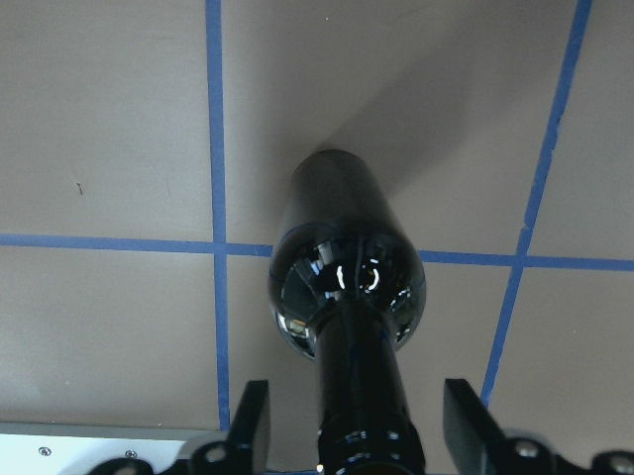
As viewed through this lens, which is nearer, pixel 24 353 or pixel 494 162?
pixel 494 162

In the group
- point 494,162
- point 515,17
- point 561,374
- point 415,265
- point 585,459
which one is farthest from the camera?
point 585,459

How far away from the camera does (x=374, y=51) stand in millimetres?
306

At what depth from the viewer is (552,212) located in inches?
13.87

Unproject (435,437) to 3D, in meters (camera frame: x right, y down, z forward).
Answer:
(0.110, 0.194, 0.440)

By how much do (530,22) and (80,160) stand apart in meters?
0.33

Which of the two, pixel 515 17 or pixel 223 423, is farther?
pixel 223 423

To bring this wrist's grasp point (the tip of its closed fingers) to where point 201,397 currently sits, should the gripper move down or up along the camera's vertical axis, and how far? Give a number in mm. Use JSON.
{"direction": "down", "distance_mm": 88}

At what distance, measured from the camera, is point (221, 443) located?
0.365ft

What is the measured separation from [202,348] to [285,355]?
0.07m

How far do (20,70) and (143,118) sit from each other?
8.5 centimetres

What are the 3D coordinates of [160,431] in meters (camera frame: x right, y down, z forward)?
(-0.150, 0.183, 0.428)

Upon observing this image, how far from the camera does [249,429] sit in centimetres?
12.2

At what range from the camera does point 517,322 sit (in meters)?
0.39

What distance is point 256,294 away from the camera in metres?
0.38

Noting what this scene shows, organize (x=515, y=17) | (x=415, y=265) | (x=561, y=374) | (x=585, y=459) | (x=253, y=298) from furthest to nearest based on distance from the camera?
(x=585, y=459) > (x=561, y=374) > (x=253, y=298) > (x=515, y=17) > (x=415, y=265)

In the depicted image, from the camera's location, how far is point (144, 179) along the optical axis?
0.34 m

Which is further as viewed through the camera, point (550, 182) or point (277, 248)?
point (550, 182)

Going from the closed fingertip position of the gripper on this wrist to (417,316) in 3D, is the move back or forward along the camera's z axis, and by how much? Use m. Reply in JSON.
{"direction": "forward", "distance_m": 0.039}

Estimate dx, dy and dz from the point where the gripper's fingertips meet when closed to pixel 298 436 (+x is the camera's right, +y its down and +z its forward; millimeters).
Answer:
(-33, 133, 276)

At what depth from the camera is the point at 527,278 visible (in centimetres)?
37.5

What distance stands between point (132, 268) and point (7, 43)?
17.6 cm

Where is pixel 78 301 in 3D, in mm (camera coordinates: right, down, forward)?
(-200, 53, 376)

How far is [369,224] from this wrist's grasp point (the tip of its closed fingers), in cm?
7.5

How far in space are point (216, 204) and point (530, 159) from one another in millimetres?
235

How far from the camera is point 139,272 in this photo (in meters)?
0.37

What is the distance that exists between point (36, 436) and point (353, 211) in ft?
1.31
